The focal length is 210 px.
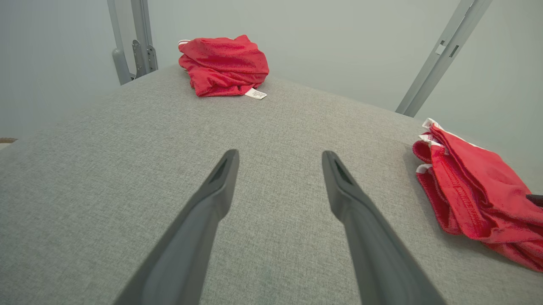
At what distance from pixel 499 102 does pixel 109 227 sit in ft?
3.259

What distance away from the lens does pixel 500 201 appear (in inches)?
6.91

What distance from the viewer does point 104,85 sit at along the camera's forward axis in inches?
27.00

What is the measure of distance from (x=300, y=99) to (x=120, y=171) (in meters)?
0.288

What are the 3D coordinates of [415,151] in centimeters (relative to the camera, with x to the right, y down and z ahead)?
(19.2, 0.8, 26.9)

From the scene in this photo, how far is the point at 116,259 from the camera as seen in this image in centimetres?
14.8

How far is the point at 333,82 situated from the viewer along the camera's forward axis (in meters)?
0.716

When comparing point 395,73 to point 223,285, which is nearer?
point 223,285

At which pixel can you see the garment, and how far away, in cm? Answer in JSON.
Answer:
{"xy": [475, 195], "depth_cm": 18.4}

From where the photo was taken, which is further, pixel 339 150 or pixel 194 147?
pixel 339 150

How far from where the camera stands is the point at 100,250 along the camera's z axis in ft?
0.491

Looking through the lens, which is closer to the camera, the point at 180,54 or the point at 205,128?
the point at 205,128

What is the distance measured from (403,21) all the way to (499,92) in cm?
38.4

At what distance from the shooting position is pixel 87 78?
2.026 ft

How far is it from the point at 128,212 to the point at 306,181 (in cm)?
16.8

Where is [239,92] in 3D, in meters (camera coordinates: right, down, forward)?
(-0.050, -0.087, 0.337)

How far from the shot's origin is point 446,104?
0.666m

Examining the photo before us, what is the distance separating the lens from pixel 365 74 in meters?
0.675
